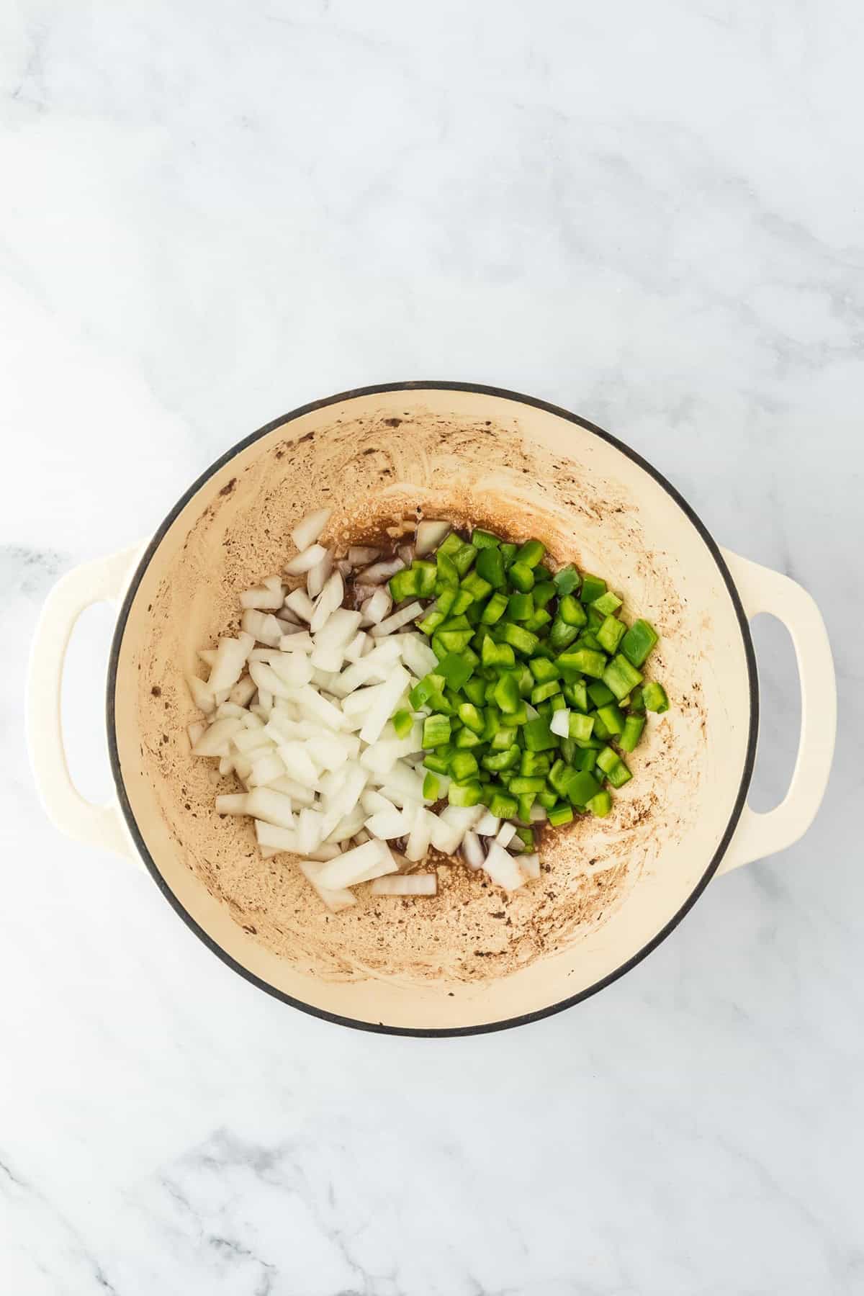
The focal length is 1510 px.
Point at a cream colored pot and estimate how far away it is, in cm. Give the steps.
Location: (468, 914)
Edges: (34, 687), (831, 732)
Size in pixels = √((831 − 34)² + (732 − 687)²) = 798 px
Actual size ≈ 35.3 cm
Depth = focal length × actual size / size in pixels = 1510 × 35.3 / 798 = 66.8 cm
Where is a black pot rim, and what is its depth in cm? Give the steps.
Location: (671, 920)
Edges: (402, 1035), (474, 387)
Size in pixels = √((474 − 402)² + (1035 − 387)²) = 652 px
Actual size ≈ 26.3 cm
Depth = focal length × actual size / size in pixels = 1510 × 26.3 / 652 = 60.9 cm
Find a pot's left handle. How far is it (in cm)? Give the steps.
Location: (50, 711)
Edges: (68, 835), (75, 568)
Size in pixels = √((75 − 68)² + (835 − 568)²) = 267 px
Actual size ≈ 10.7 cm
Depth = focal length × actual size / size in pixels = 1510 × 10.7 / 267 = 60.5 cm
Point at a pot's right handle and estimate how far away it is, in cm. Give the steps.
Location: (811, 713)
Edges: (788, 845), (793, 581)
Size in pixels = √((793 − 788)² + (845 − 581)²) = 264 px
Actual size ≈ 10.9 cm
Depth = focal length × actual size / size in pixels = 1510 × 10.9 / 264 = 62.3 cm
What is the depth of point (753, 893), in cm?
71.7
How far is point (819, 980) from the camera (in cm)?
71.8
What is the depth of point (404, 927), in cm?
69.6
